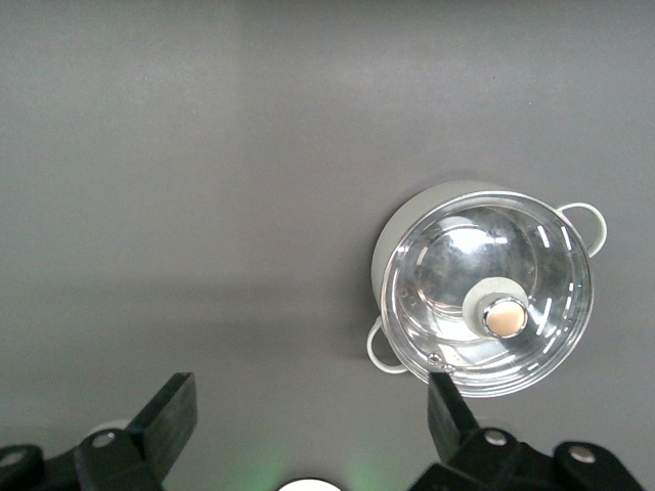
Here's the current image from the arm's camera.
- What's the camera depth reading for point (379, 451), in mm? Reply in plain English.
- The distance between the lens and point (379, 451) is 648 mm.
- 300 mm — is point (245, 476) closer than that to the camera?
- no
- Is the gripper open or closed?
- The gripper is open.
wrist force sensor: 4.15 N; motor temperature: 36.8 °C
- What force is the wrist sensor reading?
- The wrist force sensor reads 4.15 N.
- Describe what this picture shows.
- A light-coloured pot with two loop handles and a clear lid sits on a plain grey surface, with black gripper fingers at the bottom edge.
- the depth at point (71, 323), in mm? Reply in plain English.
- Point (71, 323) appears at a camera distance of 610 mm.
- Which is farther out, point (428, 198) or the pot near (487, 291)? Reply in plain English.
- Seen from the camera, of point (428, 198) and the pot near (487, 291) the further one is point (428, 198).
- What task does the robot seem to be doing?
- Possibly handling the pot or its lid
